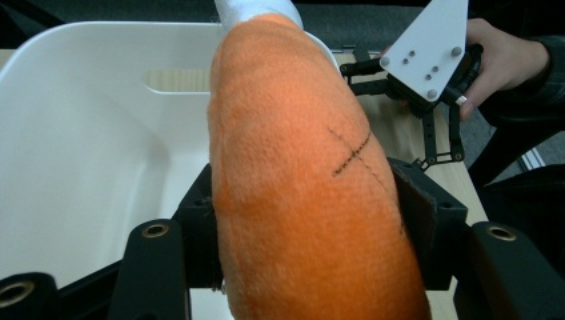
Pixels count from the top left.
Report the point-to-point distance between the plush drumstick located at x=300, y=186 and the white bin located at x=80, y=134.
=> roughly 20.9 centimeters
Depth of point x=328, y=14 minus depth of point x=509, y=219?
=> roughly 106.6 centimeters
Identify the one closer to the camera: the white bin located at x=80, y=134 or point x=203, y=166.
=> the white bin located at x=80, y=134
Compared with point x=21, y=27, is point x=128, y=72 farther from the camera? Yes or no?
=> no
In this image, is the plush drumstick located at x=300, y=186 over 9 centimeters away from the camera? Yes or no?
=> no
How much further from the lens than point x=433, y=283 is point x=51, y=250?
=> roughly 11.1 centimeters
